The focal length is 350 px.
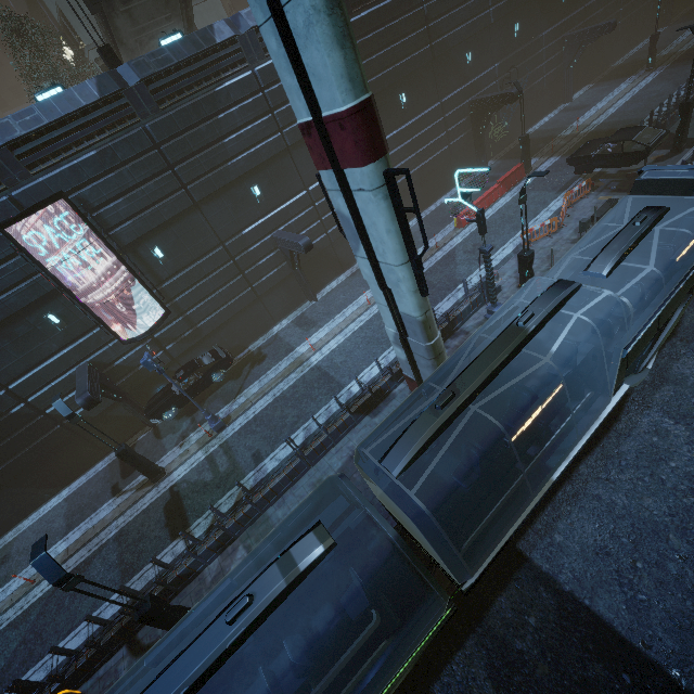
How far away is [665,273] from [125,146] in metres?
20.6

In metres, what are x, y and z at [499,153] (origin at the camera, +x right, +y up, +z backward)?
(12.64, 16.06, -28.80)

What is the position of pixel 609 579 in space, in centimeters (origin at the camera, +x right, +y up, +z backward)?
(678, -600, -895)

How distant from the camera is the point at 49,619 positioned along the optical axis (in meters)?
13.2

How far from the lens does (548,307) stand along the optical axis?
786 centimetres

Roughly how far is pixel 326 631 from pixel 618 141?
85.9 feet

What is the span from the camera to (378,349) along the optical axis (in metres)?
17.1

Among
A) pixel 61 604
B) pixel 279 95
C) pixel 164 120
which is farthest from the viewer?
pixel 279 95

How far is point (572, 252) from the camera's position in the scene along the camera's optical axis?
16.8m

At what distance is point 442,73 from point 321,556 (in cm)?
2884

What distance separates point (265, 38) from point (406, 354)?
8944 millimetres

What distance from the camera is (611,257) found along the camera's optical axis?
9086 mm

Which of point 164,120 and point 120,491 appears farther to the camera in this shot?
point 120,491

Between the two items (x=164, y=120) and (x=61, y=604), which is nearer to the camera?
(x=61, y=604)

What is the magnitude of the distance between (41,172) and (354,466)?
1739 centimetres

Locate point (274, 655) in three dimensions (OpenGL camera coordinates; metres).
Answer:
(-1.43, -6.12, -6.88)

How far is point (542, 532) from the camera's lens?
10.2m

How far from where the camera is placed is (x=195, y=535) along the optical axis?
13.4 meters

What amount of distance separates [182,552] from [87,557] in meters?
5.19

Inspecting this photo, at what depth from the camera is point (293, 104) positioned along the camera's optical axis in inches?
310

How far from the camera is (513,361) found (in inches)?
373

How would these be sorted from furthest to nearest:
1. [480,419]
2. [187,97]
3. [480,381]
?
[187,97]
[480,419]
[480,381]

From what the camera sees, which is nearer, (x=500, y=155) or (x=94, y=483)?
(x=94, y=483)
